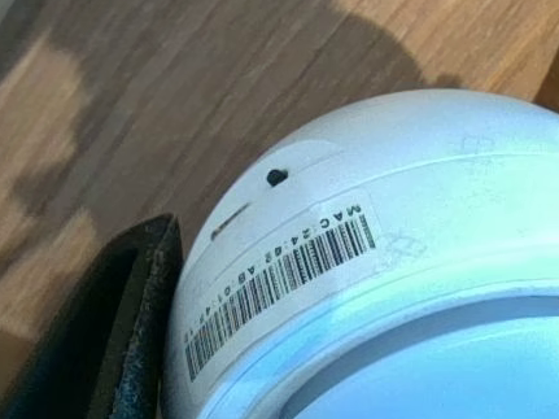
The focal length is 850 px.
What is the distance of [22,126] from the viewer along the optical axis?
0.939 feet

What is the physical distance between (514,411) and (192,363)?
39 millimetres

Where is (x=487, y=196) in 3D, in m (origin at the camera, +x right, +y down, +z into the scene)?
(0.023, -0.001, 0.093)

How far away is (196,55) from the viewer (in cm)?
28.1

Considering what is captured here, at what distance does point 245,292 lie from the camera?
0.322 ft

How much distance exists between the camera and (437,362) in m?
0.089

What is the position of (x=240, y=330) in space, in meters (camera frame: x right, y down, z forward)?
(-0.004, 0.014, 0.096)

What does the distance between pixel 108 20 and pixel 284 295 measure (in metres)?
0.200

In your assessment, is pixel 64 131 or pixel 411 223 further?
pixel 64 131

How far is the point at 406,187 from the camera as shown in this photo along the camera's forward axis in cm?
9.6

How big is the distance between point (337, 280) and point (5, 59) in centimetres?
21.2

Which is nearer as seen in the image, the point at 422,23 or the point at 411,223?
the point at 411,223

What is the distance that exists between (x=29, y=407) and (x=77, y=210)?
0.212 m

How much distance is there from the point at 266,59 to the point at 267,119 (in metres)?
0.021

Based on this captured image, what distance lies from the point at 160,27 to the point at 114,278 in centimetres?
17.6

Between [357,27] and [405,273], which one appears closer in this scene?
[405,273]

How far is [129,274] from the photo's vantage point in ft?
0.376

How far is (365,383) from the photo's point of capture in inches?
3.55

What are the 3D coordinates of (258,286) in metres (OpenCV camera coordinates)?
(-0.002, 0.009, 0.097)

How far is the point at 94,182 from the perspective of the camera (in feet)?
0.975

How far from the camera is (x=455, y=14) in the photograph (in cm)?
28.2
